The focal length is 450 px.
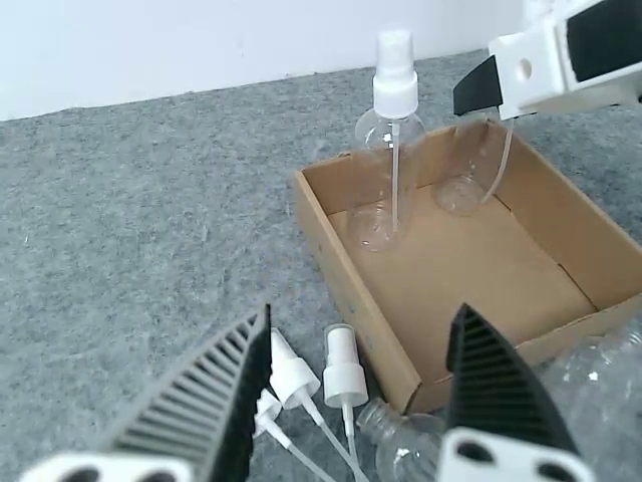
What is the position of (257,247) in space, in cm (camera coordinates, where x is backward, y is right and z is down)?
(-37.2, -5.2, 0.2)

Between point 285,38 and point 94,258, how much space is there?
327 mm

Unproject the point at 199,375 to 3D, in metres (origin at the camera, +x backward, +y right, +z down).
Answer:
(-0.098, -0.026, 0.028)

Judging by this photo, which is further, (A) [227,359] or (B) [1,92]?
(B) [1,92]

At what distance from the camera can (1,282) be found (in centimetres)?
35.0

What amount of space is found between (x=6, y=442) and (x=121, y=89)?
0.390 m

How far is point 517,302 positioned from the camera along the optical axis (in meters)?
0.338

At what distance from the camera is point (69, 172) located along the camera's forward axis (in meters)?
0.427

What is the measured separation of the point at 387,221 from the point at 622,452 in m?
0.205

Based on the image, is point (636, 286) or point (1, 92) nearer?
point (636, 286)

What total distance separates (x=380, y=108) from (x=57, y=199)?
302 millimetres

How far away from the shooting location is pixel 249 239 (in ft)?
1.236

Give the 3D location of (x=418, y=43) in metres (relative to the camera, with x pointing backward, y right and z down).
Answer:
(-0.555, 0.119, -0.245)

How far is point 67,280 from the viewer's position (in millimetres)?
349

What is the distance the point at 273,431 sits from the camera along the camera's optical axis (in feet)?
0.858

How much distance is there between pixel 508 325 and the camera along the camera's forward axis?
0.327 metres

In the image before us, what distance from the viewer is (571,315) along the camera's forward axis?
329 millimetres

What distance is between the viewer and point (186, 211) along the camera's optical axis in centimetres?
39.7

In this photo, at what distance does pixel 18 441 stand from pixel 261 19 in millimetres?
449

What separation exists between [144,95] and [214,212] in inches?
8.95

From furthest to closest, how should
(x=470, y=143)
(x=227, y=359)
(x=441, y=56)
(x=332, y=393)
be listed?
(x=441, y=56), (x=470, y=143), (x=332, y=393), (x=227, y=359)

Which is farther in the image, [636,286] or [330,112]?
[330,112]

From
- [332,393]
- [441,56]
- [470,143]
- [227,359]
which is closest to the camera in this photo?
[227,359]
